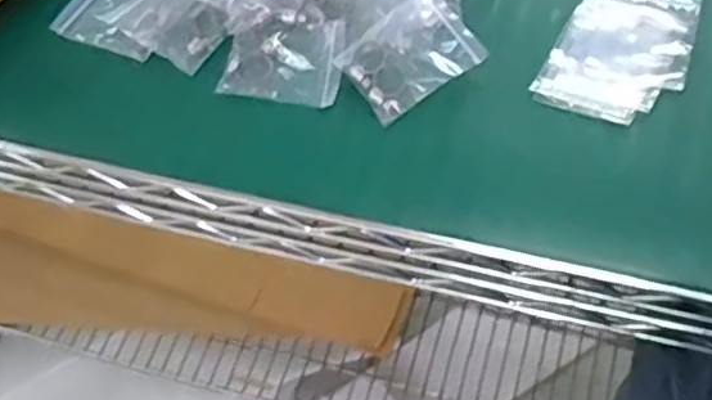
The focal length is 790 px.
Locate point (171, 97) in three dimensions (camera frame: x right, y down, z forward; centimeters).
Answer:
(-11.2, -6.3, 49.2)

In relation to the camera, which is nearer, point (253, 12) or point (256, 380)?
point (253, 12)

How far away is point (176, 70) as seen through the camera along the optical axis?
505 mm

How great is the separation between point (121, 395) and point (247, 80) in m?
0.63

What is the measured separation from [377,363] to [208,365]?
0.20 meters

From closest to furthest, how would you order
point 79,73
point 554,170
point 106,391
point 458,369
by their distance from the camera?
point 554,170 < point 79,73 < point 458,369 < point 106,391

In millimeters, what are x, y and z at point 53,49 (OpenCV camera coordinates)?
(-199, -100, 535)

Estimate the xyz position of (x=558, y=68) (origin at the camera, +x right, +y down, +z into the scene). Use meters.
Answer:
(0.123, -0.080, 0.475)

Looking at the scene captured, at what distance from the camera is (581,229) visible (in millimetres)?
454

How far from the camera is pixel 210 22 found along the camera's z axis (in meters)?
0.52

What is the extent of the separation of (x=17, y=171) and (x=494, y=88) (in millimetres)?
312

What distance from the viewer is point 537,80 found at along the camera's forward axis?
0.47m

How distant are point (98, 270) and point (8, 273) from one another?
0.12 meters

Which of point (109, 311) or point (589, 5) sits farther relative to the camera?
point (109, 311)

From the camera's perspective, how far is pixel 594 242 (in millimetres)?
451

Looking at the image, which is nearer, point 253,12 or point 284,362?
point 253,12

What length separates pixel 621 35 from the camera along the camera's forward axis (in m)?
0.48

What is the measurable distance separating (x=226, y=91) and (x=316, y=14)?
0.08 meters

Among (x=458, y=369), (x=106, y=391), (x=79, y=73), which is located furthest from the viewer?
(x=106, y=391)

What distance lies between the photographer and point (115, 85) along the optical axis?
503mm

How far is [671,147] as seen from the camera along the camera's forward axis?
0.45 m

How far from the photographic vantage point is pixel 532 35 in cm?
49.6

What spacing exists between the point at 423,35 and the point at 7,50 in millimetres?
281
